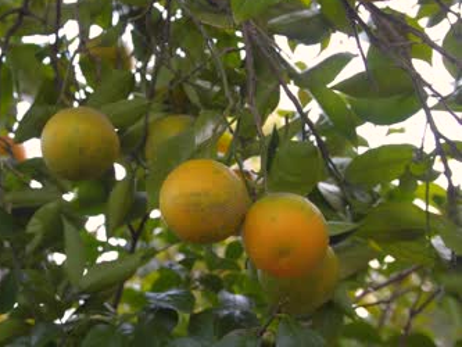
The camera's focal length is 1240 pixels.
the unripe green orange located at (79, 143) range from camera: 45 in
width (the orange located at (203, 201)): 3 in
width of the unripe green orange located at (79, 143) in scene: 3 in
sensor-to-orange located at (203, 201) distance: 40 in
